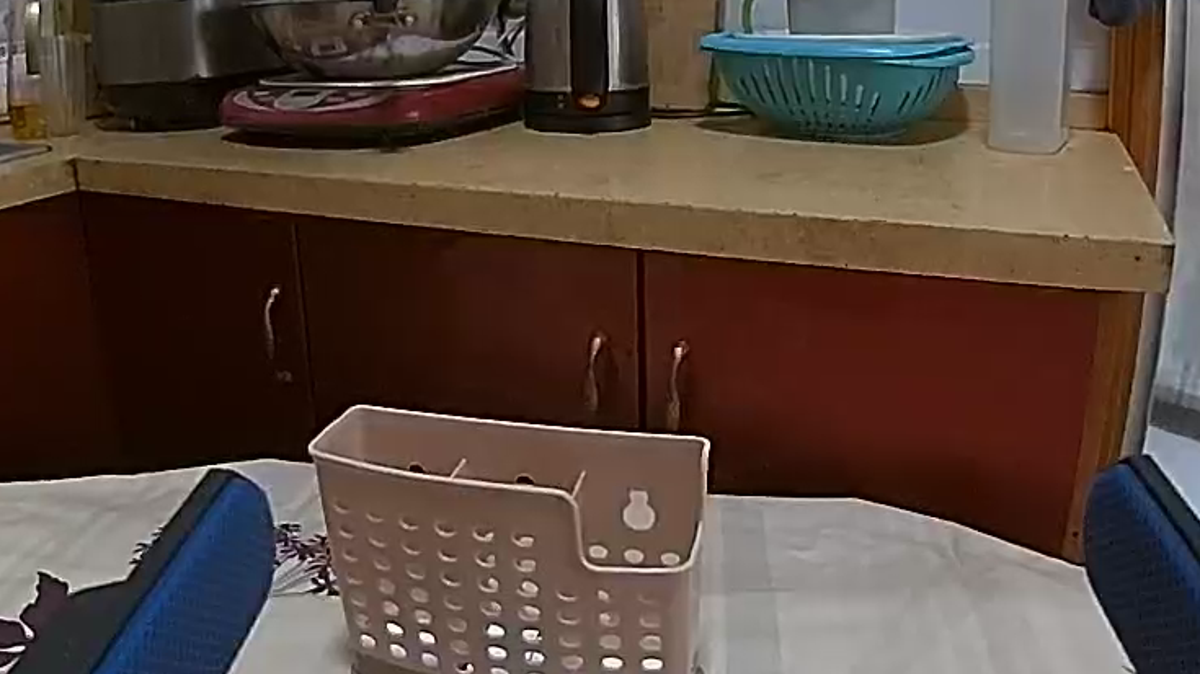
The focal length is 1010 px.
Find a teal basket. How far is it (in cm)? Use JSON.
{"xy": [813, 90], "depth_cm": 103.1}
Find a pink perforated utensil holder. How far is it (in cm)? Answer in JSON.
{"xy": [515, 568], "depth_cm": 43.1}
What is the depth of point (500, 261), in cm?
85.2
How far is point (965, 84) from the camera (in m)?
1.23
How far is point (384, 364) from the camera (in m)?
0.92
